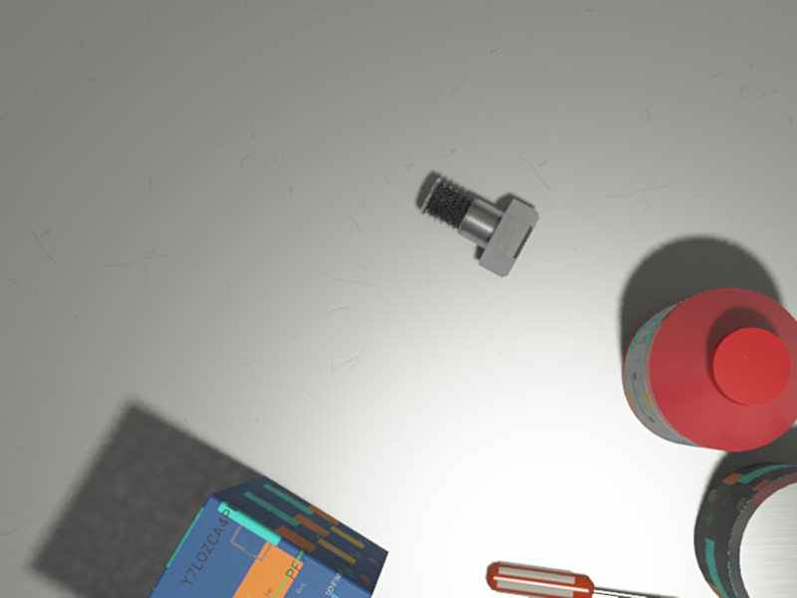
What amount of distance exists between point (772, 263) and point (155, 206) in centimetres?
30.1

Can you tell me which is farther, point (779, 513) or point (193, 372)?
point (193, 372)

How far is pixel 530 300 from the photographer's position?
2.728ft

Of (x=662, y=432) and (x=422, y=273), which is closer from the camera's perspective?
(x=662, y=432)

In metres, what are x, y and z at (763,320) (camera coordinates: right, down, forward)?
(0.148, 0.009, 0.698)

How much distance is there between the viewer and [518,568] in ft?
2.665

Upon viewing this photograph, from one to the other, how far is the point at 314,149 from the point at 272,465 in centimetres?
15.5

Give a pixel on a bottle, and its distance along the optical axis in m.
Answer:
[714, 371], 0.666 m

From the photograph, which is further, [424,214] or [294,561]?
[424,214]

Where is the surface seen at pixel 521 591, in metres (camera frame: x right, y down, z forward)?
(0.058, 0.138, 0.810)

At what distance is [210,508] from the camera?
0.634 metres

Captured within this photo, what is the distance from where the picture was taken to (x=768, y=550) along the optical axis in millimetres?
712

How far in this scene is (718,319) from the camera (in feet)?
2.288

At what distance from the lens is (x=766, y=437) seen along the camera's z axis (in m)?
0.708

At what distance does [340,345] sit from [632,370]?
0.145m

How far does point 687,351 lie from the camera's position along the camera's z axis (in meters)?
0.697

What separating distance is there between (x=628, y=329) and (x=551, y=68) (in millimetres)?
133

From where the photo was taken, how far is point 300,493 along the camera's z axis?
828mm
